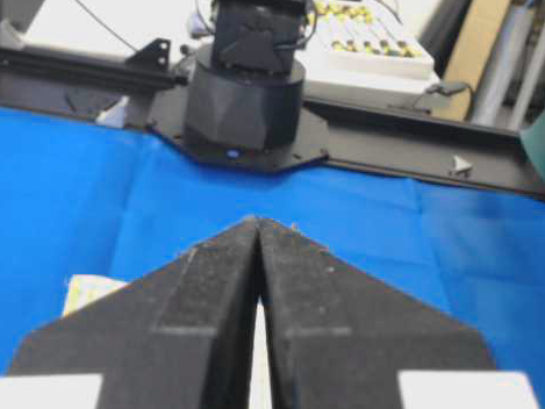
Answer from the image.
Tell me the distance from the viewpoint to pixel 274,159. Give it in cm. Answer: ~71.9 centimeters.
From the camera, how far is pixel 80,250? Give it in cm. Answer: ~56.9 centimeters.
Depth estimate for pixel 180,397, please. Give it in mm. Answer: ~78 millimeters.
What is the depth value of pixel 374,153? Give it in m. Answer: ~0.814 meters.
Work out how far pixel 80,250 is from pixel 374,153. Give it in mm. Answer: ~364 millimeters.
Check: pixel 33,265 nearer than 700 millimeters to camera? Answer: Yep.
